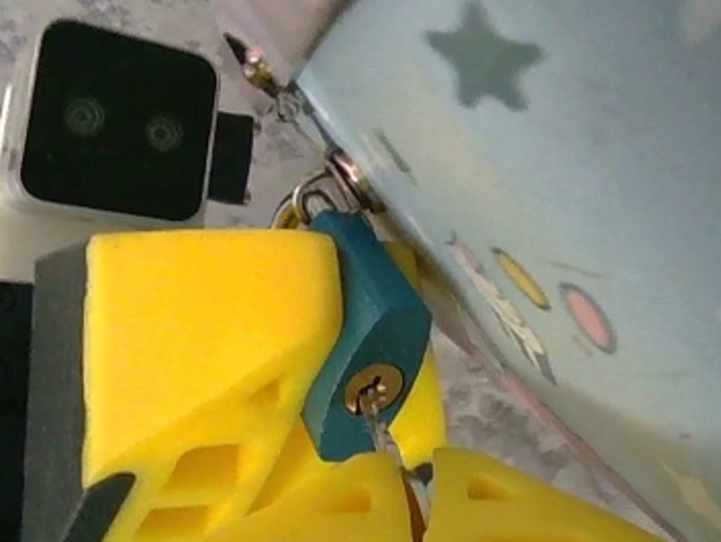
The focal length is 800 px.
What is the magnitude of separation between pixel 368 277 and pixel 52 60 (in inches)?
4.18

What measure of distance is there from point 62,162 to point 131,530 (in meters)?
0.090

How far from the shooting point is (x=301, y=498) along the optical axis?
8.4cm

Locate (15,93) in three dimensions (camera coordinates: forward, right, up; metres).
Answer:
(0.172, -0.074, 0.038)

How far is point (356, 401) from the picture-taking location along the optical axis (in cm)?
10.2

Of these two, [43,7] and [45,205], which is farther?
[43,7]

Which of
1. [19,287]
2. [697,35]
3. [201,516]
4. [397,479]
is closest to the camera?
[697,35]

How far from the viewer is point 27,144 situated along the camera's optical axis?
0.545ft

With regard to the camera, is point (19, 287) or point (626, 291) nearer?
point (626, 291)

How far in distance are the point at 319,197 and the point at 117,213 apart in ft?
0.256

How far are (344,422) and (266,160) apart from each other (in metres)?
0.622

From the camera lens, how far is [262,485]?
4.56 inches

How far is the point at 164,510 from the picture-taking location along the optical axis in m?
0.111

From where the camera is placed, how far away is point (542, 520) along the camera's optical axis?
0.250 ft

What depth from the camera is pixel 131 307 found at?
0.345ft

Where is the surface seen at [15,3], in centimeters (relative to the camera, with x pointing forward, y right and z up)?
(69.0, -30.1, 23.4)

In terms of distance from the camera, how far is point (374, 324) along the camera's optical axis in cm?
9.6

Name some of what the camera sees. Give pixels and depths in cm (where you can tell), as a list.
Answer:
- key (387, 436)
- keyhole (376, 381): 10.2 cm
- padlock (362, 330): 9.7 cm
